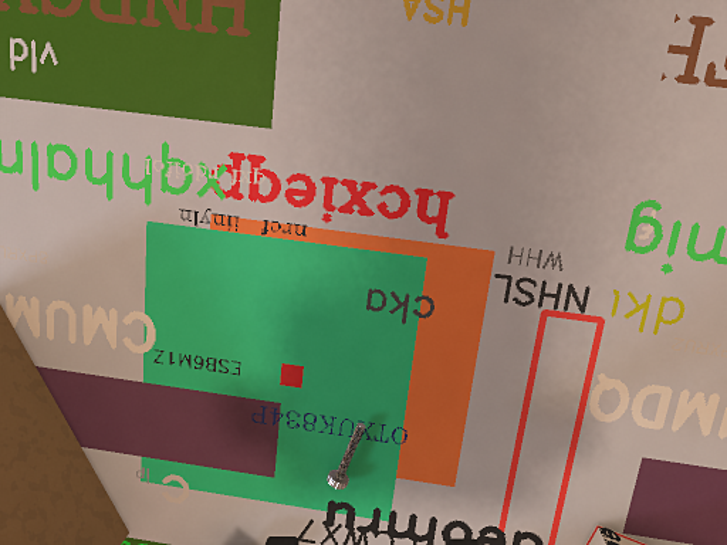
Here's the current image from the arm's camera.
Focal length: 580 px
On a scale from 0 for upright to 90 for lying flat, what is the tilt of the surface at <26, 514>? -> Approximately 0 deg.
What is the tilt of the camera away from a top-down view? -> Approximately 14 deg.
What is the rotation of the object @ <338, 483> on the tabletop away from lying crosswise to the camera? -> Approximately 69 deg.
